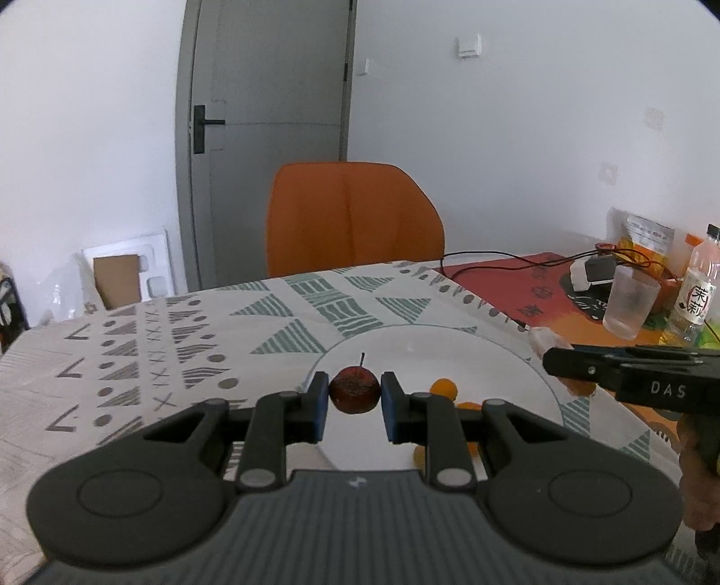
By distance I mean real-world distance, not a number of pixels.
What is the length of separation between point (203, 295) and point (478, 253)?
23.05 inches

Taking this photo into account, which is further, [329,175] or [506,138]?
[506,138]

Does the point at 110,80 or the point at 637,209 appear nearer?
the point at 637,209

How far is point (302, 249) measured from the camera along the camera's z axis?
2.323 feet

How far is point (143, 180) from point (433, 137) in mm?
1278

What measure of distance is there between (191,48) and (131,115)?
16.06 inches

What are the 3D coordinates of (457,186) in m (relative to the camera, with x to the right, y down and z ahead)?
(0.350, -0.404, 1.097)

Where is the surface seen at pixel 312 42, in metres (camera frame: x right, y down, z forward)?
(-0.230, -1.318, 1.315)

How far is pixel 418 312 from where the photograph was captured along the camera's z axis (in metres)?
0.44

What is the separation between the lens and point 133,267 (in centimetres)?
132.9

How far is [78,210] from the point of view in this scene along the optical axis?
3.643 feet

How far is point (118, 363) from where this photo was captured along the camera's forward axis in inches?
11.43

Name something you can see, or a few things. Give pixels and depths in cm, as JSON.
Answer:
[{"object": "small dark red fruit", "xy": [353, 395], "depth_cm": 12.9}, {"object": "patterned tablecloth", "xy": [201, 332], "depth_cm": 35.6}, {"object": "white plate", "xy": [496, 356], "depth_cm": 30.3}]

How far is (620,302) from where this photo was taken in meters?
0.41

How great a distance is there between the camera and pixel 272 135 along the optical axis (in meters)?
1.46

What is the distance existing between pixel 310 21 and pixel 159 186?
1.13m

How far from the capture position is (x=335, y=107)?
1551mm
